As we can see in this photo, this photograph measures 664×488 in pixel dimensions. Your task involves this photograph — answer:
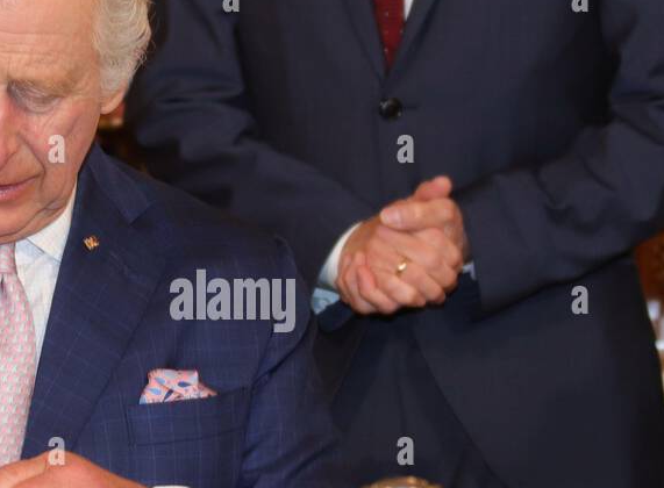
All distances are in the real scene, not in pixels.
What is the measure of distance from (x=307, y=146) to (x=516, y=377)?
1.54 feet

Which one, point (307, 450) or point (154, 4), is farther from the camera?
point (154, 4)

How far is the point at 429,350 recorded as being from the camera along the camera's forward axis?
11.2 feet

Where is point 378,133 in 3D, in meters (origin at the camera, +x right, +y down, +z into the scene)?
(0.07, -0.16, 3.48)

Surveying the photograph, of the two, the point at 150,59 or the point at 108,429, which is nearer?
the point at 108,429

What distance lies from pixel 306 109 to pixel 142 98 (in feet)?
0.87

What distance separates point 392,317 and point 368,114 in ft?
1.00

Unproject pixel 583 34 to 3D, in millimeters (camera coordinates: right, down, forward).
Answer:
(371, -310, 3489)

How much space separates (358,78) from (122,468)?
1.08m

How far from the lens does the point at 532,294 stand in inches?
134

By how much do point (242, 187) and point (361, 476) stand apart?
464 mm

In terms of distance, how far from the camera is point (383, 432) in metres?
3.42

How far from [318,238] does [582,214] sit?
0.37 m

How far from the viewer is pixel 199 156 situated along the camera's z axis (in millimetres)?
3470

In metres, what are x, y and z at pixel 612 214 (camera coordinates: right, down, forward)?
(0.40, -0.04, 3.34)

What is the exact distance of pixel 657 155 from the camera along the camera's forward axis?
3371 millimetres

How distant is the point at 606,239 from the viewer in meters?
3.35

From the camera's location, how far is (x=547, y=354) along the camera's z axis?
11.3ft

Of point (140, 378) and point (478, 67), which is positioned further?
point (478, 67)

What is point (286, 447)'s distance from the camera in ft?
8.72

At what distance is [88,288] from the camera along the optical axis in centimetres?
261
